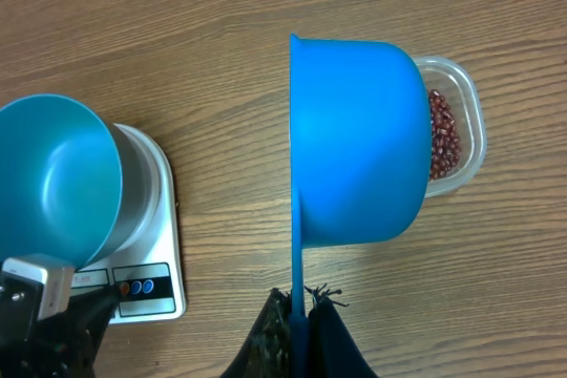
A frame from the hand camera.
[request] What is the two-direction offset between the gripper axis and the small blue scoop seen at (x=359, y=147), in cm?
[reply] Right 1.4 cm, up 4.2 cm.
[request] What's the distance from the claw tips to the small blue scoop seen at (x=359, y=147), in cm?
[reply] 4.8 cm.
